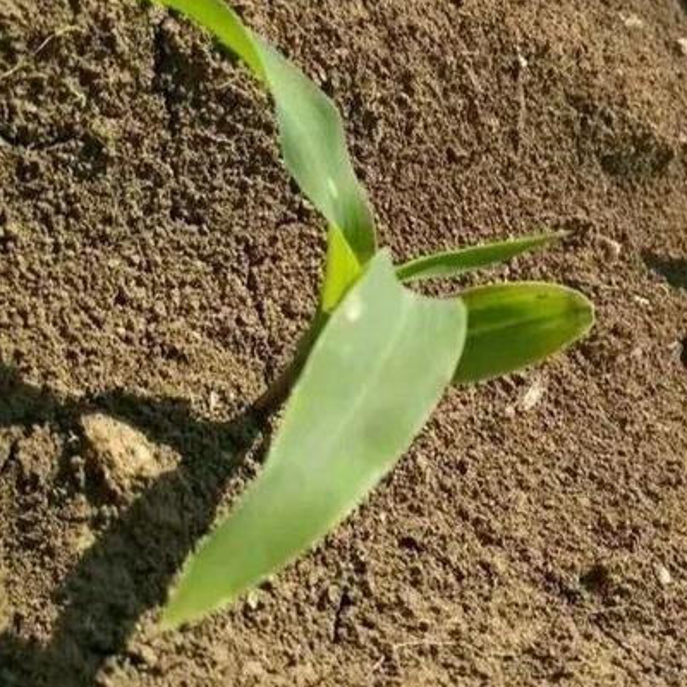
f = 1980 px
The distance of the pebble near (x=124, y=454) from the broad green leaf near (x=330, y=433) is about 9.3 centimetres.
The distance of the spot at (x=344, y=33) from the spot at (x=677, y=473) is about 15.6 centimetres.
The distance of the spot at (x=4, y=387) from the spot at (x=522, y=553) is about 14.2 centimetres.
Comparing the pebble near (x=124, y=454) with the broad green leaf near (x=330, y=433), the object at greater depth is the pebble.
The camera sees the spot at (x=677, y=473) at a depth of 56.4 centimetres.
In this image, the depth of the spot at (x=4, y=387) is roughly 45.5 centimetres.
